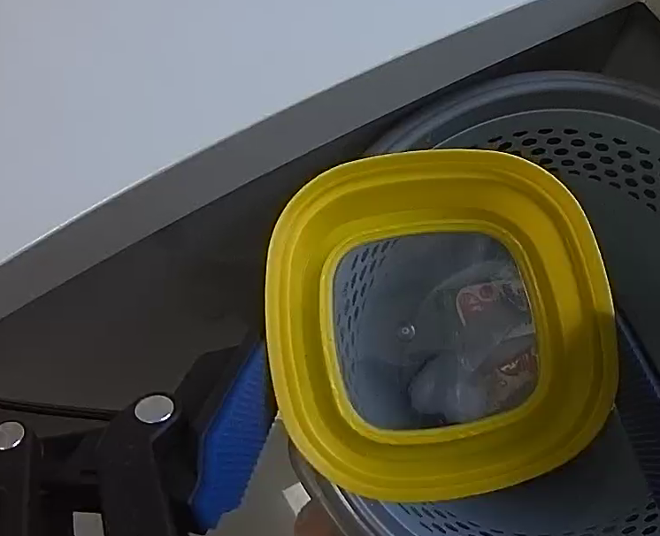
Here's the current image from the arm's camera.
1. Which object, the point at [160, 57] or the point at [490, 226], has more distance to the camera? Use a full sentence.
Given the point at [160, 57] and the point at [490, 226], the farther one from the lens is the point at [160, 57].
2. Tell me how far it is between the point at [79, 118] and the point at [528, 39]. A rough figure will do. Use a full sentence.
The point at [528, 39] lies at a distance from the point at [79, 118] of about 193 millimeters.
3. From the viewpoint of this shot, is the point at [36, 57] under 100 millimeters away? (yes/no)
no
4. How far from the camera would you say the point at [164, 184] is? A rough figure will do. Use a full sentence.
The point at [164, 184] lies at roughly 190 millimeters from the camera.
5. From the camera, how far is the point at [79, 118]? A rough figure will do. Use a full sentence.
The camera's distance to the point at [79, 118] comes out to 195 millimeters.
6. the depth at the point at [528, 39]? A rough figure will do. Use a full sentence.
From the viewpoint of this photo, the point at [528, 39] is 209 millimeters away.
7. Find the distance between the point at [93, 240] and the camera. A rough figure will do. Use a full sentence.
Measured from the camera, the point at [93, 240] is 198 millimeters away.
